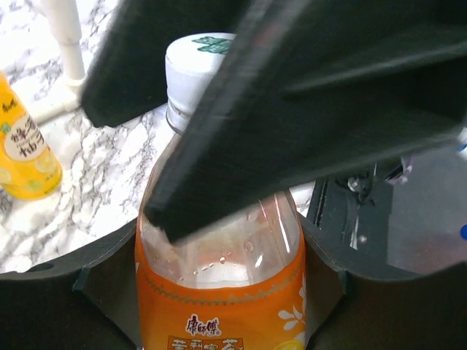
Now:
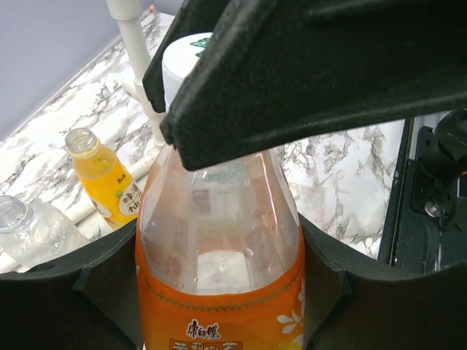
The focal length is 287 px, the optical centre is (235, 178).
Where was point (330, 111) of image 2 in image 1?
moved
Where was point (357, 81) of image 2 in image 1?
moved
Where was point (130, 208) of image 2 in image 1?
[23, 150]
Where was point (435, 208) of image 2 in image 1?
[356, 183]
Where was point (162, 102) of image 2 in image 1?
moved
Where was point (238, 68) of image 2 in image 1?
moved
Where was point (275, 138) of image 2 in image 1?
moved
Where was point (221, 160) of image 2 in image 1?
moved
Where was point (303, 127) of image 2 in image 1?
moved
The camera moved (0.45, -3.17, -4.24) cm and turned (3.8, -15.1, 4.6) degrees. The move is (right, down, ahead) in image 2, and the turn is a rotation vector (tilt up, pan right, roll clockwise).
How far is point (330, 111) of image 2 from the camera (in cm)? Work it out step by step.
Match in image 1: it moved, so can't triangulate
Depth by eye ≈ 6.5 cm
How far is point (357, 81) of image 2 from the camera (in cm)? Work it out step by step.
Match in image 1: it moved, so can't triangulate
Depth by eye ≈ 6.3 cm
